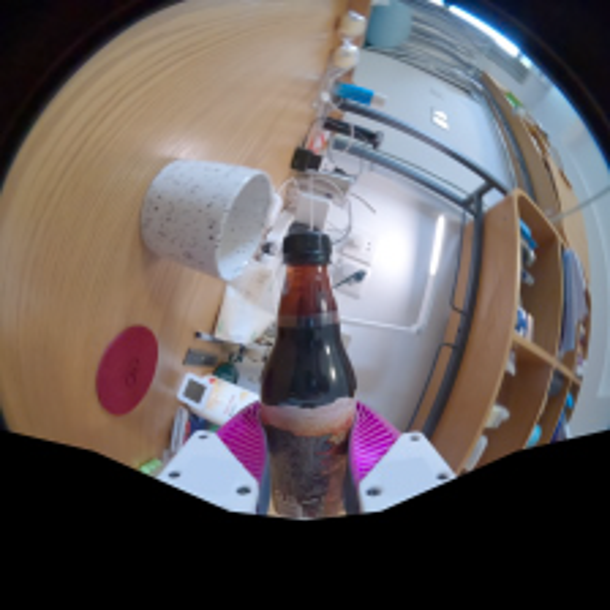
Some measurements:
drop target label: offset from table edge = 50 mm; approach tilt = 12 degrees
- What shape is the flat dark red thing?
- It is round, like a disc.
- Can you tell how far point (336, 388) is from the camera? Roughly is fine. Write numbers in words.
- ten centimetres
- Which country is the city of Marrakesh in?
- Morocco
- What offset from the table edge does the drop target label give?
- 50 mm
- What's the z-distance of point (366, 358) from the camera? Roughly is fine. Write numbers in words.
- sixty centimetres
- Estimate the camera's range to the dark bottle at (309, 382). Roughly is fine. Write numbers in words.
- ten centimetres
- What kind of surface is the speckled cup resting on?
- A light wooden tabletop
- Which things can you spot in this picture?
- I can see a bottle of dark liquid, a speckled white cup, a red disc, wooden shelves and some cables.
